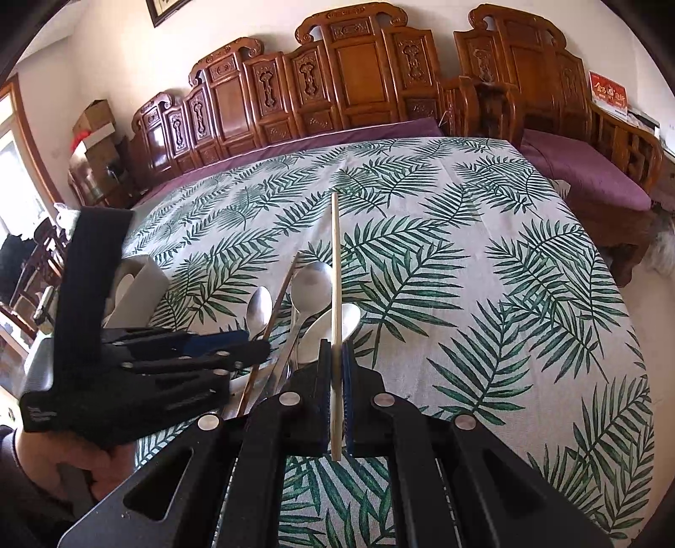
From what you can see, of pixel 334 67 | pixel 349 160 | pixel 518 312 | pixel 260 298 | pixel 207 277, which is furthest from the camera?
pixel 334 67

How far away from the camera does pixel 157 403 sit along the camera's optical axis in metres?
0.083

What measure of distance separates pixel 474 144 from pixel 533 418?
19.45 inches

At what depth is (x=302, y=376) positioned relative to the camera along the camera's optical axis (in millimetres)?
93

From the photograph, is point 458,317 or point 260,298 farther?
point 260,298

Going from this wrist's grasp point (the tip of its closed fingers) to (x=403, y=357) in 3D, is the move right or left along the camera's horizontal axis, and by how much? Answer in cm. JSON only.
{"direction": "right", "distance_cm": 4.8}

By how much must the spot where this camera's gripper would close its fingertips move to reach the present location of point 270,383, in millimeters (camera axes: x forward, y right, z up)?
(55, -51, -39)

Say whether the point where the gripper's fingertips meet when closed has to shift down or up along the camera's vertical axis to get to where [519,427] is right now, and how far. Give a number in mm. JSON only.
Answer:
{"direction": "down", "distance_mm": 57}

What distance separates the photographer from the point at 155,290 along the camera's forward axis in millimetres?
288

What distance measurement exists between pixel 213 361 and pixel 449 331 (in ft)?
0.543

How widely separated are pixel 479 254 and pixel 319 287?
15.8cm

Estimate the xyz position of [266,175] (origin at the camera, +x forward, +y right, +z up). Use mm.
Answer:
(498, -146, 229)

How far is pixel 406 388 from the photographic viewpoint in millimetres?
164

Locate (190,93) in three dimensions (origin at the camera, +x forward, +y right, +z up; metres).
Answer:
(1.033, -0.855, 1.124)

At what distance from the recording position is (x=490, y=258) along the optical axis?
21.9 centimetres

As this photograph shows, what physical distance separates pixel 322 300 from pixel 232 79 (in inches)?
55.73

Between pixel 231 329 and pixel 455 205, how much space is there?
0.291 m

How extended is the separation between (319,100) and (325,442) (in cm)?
126.5

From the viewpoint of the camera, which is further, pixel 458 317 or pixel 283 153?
pixel 283 153

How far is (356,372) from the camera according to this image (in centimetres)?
9.5

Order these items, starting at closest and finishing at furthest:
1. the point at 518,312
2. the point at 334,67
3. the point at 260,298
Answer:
the point at 518,312 → the point at 260,298 → the point at 334,67

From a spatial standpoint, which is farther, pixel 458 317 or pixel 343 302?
pixel 343 302

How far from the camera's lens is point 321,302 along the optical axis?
8.59 inches

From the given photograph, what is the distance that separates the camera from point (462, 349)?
17.1cm

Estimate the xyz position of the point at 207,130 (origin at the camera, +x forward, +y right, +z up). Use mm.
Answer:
(1167, -738, 882)

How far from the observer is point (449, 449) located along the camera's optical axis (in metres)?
0.061

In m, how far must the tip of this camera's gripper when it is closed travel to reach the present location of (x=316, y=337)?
0.071
